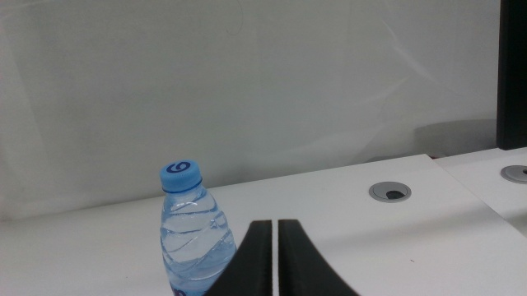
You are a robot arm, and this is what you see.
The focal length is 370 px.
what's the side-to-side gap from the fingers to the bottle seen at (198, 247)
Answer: Left 5.6 cm.
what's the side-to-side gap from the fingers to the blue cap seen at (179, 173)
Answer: Left 6.8 cm.
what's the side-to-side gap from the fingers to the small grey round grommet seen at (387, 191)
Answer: Right 17.0 cm.
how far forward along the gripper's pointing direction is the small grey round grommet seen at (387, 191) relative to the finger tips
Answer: 38.1 cm.
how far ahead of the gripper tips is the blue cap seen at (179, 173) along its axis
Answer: 15.0 cm.
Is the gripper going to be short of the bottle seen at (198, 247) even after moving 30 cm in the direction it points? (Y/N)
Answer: N.
